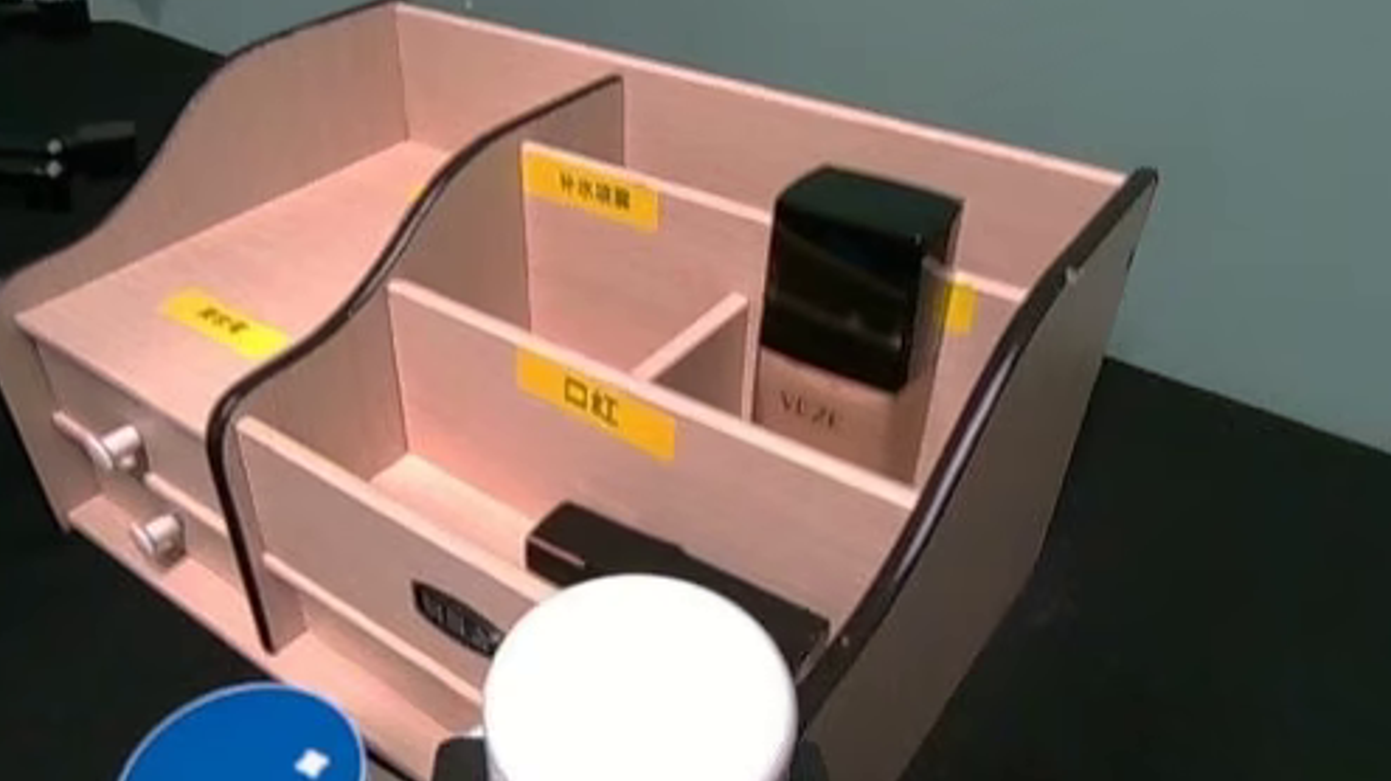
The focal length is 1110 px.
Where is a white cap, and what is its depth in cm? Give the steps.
Location: (636, 692)
Endpoints: (490, 757), (791, 757)
Size in the image = 791 − 490 = 301 px
Real size ≈ 3.1 cm
Depth = focal length × real size ÷ size in the image = 1110 × 3.1 ÷ 301 = 11.4 cm
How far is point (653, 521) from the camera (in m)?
0.282
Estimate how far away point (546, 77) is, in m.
0.383
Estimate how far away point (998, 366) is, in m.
0.225
